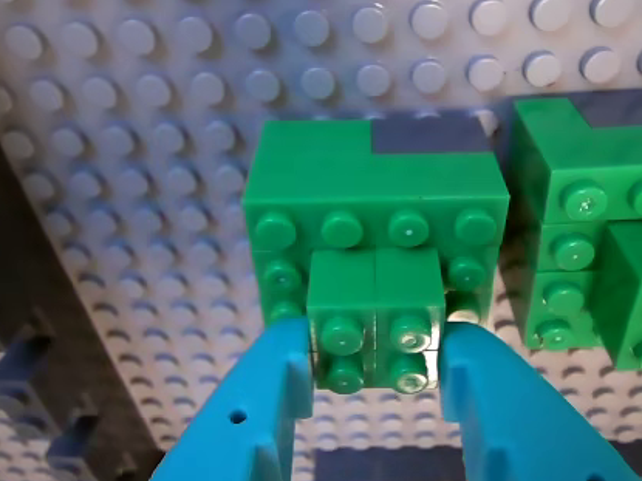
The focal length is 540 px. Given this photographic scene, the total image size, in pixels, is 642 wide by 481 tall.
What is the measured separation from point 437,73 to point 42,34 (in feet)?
0.173

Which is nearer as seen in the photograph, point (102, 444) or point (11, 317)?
point (11, 317)

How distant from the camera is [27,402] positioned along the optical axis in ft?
0.313

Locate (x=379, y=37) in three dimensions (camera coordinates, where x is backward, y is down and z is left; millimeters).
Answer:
(-68, -26, -8)

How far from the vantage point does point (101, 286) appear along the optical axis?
4.01 inches

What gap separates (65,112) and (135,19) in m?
0.019

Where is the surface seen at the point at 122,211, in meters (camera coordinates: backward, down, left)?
(-0.091, -0.005, 0.033)

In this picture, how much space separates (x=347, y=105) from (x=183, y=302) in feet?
0.168

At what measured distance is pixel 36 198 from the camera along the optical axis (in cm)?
9.1

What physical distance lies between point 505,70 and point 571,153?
0.017 meters

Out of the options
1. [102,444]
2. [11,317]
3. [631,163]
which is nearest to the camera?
[631,163]

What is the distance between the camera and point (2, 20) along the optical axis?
2.83 inches

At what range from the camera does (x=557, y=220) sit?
6.4 cm

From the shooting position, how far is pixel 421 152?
0.067m

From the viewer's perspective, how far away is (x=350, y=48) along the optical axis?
7.1cm

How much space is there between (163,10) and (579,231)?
0.195 ft

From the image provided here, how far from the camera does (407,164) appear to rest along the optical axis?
0.066 m

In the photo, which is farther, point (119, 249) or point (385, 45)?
point (119, 249)

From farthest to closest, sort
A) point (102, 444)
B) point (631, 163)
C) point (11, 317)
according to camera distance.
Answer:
point (102, 444)
point (11, 317)
point (631, 163)

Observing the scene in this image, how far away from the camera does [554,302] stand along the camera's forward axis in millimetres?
70

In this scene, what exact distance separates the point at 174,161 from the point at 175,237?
0.051 ft

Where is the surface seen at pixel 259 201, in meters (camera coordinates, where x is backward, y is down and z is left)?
(-0.063, -0.005, 0.007)

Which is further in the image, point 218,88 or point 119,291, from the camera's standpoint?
point 119,291
